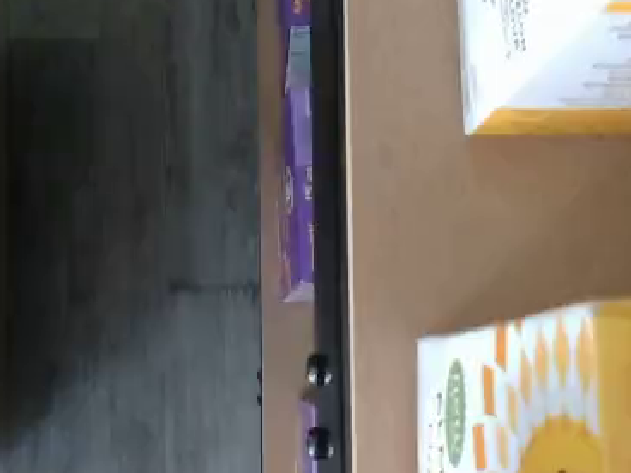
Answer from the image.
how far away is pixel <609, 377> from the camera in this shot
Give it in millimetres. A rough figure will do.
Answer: 115
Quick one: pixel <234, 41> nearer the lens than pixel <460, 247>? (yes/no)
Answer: no
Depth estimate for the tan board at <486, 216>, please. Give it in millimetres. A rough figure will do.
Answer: 254
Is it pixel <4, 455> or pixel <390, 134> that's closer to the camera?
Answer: pixel <390, 134>
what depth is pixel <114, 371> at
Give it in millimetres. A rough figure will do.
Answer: 953
